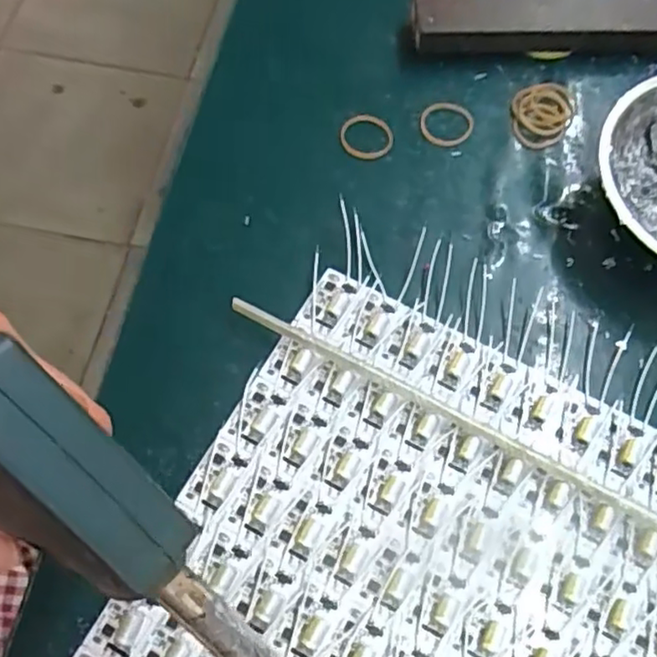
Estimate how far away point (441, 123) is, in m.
0.366
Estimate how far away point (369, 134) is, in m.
0.359
